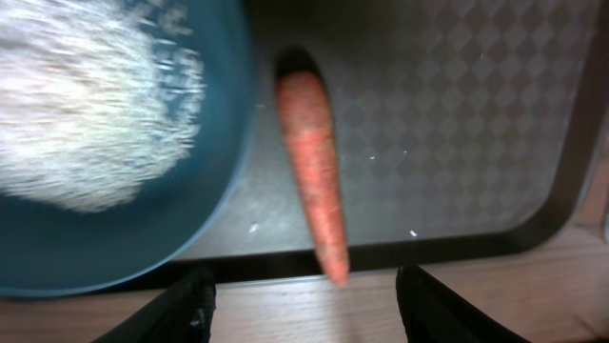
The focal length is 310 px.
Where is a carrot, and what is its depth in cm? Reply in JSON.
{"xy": [305, 117], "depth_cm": 15.8}
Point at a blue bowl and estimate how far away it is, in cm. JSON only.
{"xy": [72, 252], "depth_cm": 16.8}
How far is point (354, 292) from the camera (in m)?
0.24
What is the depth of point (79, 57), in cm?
15.6
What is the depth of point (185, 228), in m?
0.16
